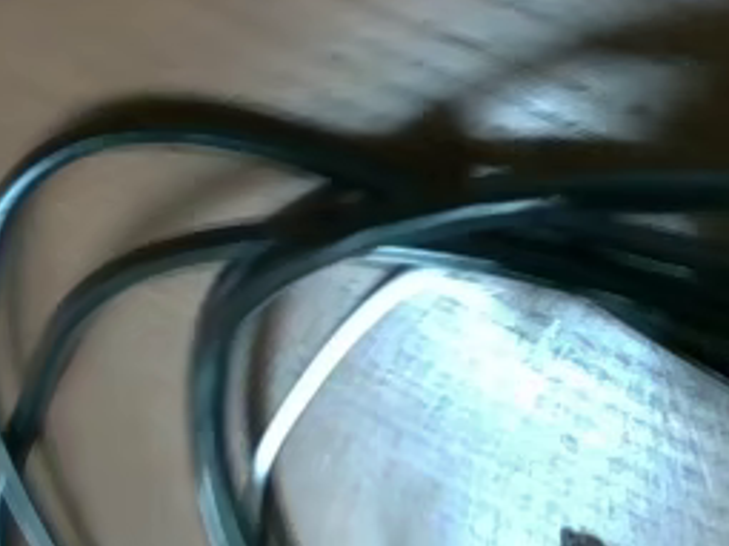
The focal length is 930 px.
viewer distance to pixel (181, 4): 4.6 inches
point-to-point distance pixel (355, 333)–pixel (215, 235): 0.9 inches
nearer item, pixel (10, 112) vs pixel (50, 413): pixel (10, 112)
